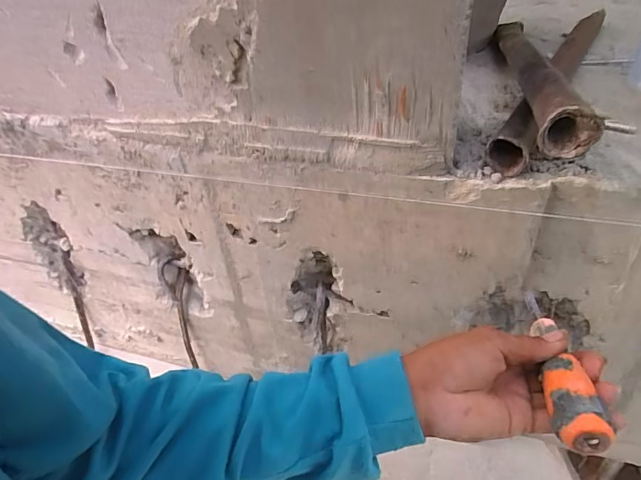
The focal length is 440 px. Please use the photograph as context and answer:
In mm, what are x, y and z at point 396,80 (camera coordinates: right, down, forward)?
(55, -115, 312)

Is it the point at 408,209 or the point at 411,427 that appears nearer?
the point at 411,427

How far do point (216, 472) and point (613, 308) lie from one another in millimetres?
358

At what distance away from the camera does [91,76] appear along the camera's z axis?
0.410 metres

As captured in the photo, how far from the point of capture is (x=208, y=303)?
22.08 inches

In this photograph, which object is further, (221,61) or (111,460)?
(221,61)

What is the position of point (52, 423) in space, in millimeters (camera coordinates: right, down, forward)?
(-148, 102, 246)

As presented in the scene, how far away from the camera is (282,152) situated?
1.243ft

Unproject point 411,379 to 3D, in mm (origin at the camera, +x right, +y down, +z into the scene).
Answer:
(64, 97, 305)

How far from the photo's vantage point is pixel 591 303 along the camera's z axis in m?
0.394

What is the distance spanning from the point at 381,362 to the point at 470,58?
0.446 meters

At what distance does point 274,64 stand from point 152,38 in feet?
0.363

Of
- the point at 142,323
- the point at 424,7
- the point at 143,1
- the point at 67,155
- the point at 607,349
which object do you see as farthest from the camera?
the point at 142,323

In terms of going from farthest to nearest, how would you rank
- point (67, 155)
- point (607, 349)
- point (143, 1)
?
point (67, 155) → point (607, 349) → point (143, 1)

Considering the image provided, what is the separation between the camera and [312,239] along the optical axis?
432 millimetres

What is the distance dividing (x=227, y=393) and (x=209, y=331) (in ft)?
1.002

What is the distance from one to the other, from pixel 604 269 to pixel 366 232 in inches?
8.03

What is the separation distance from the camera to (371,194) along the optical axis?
37.6cm

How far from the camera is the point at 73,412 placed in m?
0.254

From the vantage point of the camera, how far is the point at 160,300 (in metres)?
0.593

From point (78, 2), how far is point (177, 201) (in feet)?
0.633

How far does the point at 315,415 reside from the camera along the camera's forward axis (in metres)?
0.299
